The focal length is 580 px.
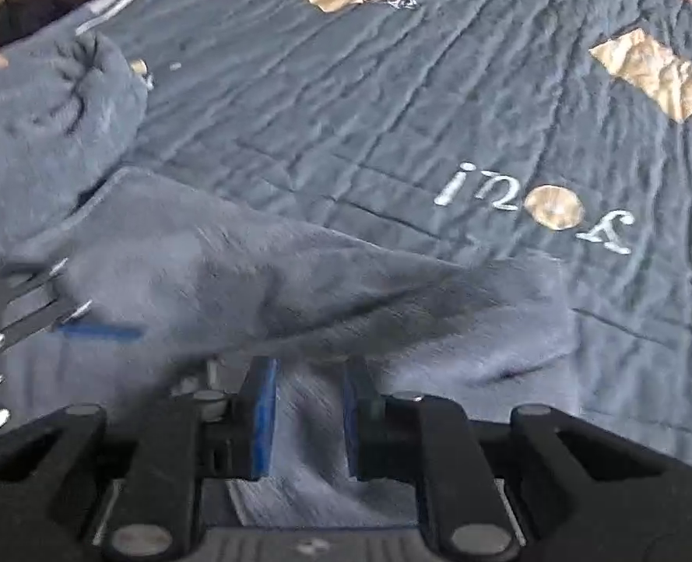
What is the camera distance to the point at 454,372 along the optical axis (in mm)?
336

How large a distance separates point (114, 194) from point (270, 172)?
0.15 meters

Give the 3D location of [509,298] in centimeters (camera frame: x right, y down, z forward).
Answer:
(11.0, 1.3, 38.0)

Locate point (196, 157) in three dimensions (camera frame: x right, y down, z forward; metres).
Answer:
(-0.150, -0.124, 0.560)

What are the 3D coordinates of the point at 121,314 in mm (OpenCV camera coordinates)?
(-162, 26, 397)

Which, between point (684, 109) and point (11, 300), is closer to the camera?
point (11, 300)

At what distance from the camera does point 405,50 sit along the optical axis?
71.0cm

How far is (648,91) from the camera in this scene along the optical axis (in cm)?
69.7

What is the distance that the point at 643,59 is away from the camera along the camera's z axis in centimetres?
75.5

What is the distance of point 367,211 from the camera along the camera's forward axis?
522 mm

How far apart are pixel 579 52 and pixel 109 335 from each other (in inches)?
28.48

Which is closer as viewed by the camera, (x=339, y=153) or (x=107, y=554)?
(x=107, y=554)

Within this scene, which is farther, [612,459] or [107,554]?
[612,459]

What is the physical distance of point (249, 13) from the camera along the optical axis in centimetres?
76.8

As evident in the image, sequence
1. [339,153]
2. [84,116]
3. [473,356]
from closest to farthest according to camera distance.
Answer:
[473,356] → [84,116] → [339,153]

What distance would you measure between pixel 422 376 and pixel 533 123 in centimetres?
41.4

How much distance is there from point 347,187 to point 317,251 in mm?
124

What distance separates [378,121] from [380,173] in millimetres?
87

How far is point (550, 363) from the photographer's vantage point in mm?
364

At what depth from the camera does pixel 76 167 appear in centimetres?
49.3

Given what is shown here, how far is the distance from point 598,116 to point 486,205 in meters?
0.25

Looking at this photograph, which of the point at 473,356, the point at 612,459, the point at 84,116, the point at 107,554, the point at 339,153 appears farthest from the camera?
the point at 339,153

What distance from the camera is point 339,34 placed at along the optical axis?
731mm
